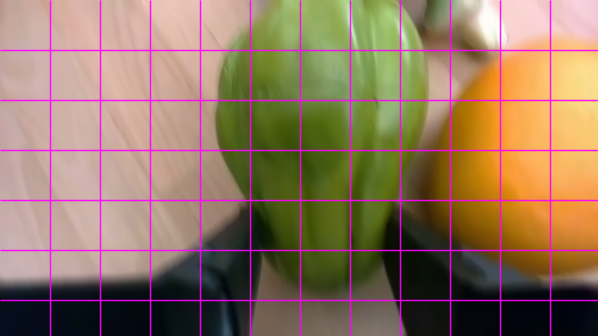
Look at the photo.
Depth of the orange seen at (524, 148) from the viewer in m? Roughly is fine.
I'd say 0.08 metres.

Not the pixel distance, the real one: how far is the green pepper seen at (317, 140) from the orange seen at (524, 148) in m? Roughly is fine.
Estimated: 0.05 metres.

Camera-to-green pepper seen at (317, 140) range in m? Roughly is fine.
0.08 metres from the camera.

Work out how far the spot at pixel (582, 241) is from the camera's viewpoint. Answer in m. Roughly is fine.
About 0.07 metres from the camera.

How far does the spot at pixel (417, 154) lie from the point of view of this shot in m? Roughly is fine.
Approximately 0.13 metres.

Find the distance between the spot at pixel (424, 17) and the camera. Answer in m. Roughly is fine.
That's 0.12 metres.

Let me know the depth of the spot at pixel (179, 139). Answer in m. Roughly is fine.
Depth: 0.15 metres.

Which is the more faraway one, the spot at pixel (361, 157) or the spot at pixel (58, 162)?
The spot at pixel (58, 162) sits farther back.

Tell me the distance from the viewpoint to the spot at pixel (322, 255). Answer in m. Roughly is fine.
0.09 metres, roughly.

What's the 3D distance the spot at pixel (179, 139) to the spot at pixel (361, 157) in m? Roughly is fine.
I get 0.10 metres.

